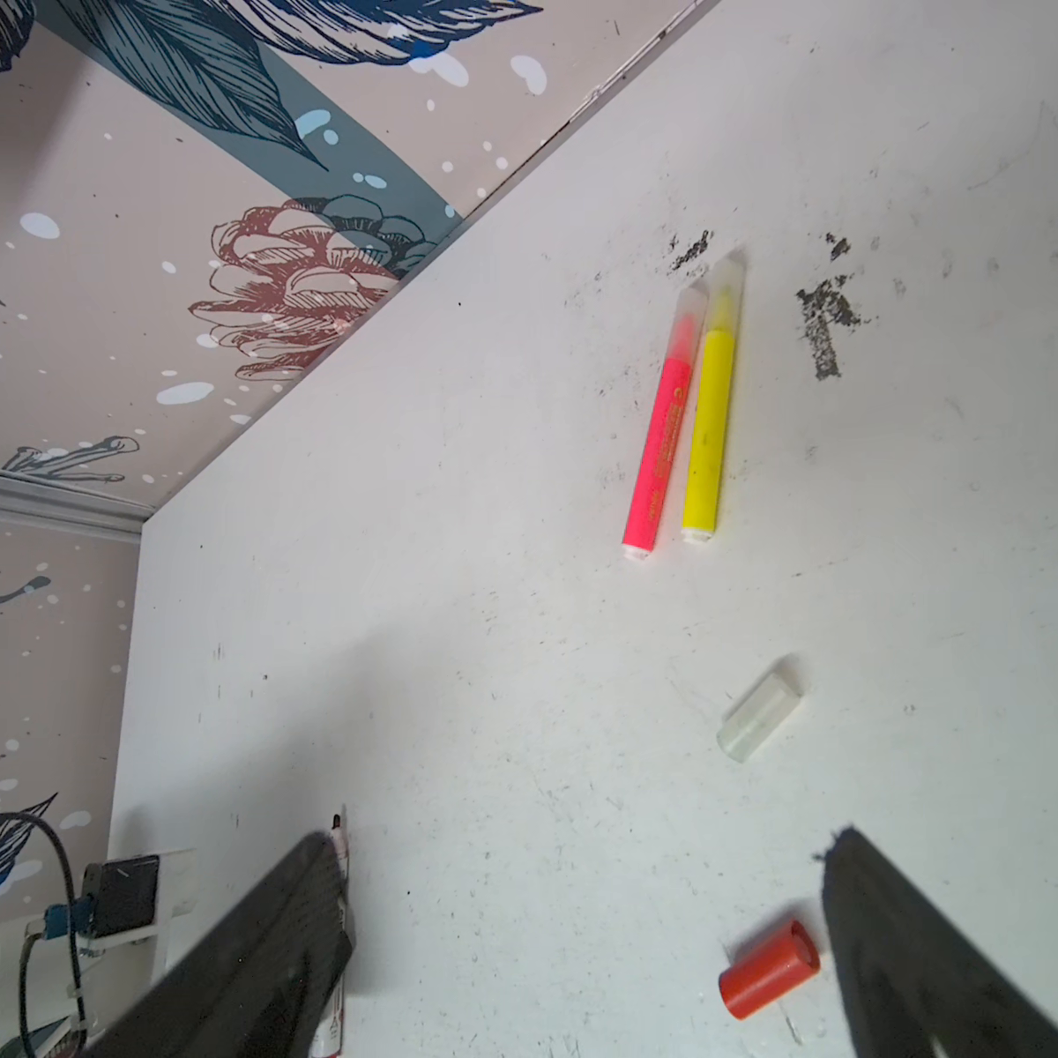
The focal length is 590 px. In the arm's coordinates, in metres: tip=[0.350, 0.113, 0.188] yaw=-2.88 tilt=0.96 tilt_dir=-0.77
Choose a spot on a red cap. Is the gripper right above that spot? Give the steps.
Red cap: at (781, 964)
Where the gripper would land: (853, 787)
Gap right in the picture ~ -0.030 m
Gap up in the picture ~ -0.058 m
Picture right, in the arm's axes = (cos(yaw), sin(yaw)) = (cos(-2.88), sin(-2.88)) = (-0.966, -0.259)
Picture up, in the arm's axes = (-sin(yaw), cos(yaw)) = (0.259, -0.966)
Move = gap right * picture right + gap up * picture up = -0.030 * (-0.966, -0.259) + (-0.058) * (0.259, -0.966) = (0.014, 0.064) m
New position = tip + move = (0.350, 0.113) + (0.014, 0.064) = (0.364, 0.177) m
Distance to move = sqrt(0.014**2 + 0.064**2) = 0.066 m
Lined up (within 0.02 m)? 0.066 >= 0.02, so no
